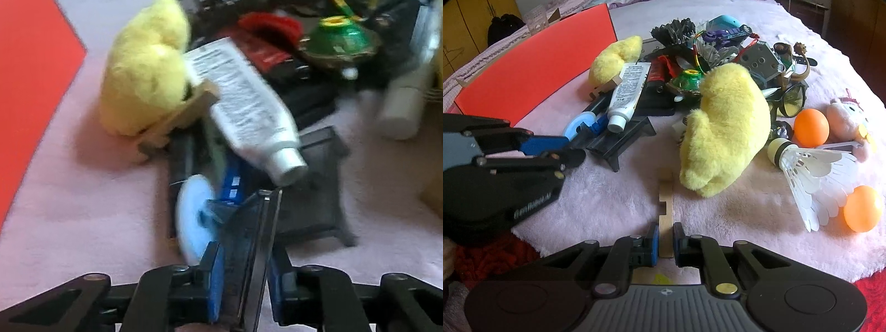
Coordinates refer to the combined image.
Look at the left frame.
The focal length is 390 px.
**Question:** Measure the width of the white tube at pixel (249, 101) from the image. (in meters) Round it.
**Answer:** The width of the white tube at pixel (249, 101) is 0.04 m.

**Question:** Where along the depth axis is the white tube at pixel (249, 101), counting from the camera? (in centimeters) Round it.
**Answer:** The white tube at pixel (249, 101) lies at roughly 22 cm from the camera.

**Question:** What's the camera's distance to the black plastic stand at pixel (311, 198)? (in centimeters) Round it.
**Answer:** The estimated depth of the black plastic stand at pixel (311, 198) from the camera is 18 cm.

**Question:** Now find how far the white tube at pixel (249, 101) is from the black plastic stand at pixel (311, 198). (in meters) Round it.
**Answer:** The white tube at pixel (249, 101) lies at a distance from the black plastic stand at pixel (311, 198) of about 0.07 m.

